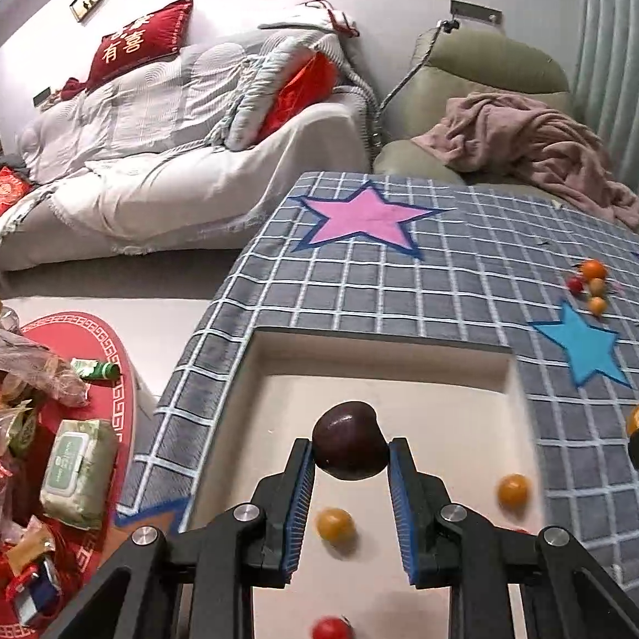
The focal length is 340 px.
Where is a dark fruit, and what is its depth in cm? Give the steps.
Position in the image: (349, 445)
Edges: (333, 407), (361, 479)
Apparent size = √((361 - 333)² + (479 - 407)²) = 77 px
Physical size ≈ 2.7 cm
Distance from the camera = focal length · physical size / apparent size = 340 · 2.7 / 77 = 11.9 cm
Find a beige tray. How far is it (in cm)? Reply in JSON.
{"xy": [456, 400], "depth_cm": 25.2}
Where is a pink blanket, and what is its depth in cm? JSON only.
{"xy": [511, 134], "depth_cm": 71.4}
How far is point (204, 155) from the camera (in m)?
0.911
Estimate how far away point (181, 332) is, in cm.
106.1
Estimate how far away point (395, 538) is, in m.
0.186
